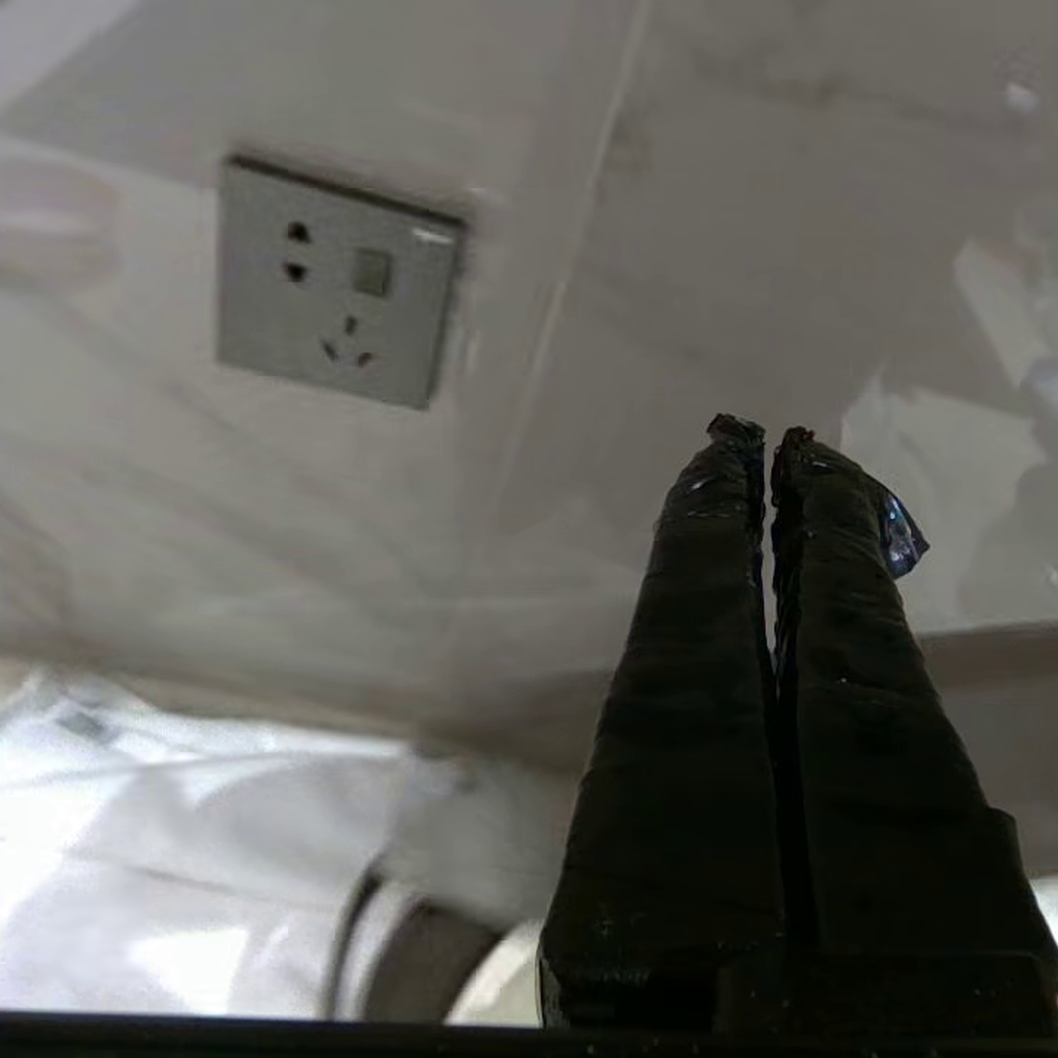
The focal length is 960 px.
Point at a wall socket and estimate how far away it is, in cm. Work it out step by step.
Location: (340, 284)
Opposite edges: (217, 255), (451, 309)
Span in pixels = sqrt((451 - 217)^2 + (309 - 255)^2) = 240 px
Real span ≈ 9.4 cm
Depth = focal length * real span / span in pixels = 960 * 9.4 / 240 = 37.6 cm
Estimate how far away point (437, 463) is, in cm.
45.8
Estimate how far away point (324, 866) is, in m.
0.50
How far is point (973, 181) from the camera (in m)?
0.38
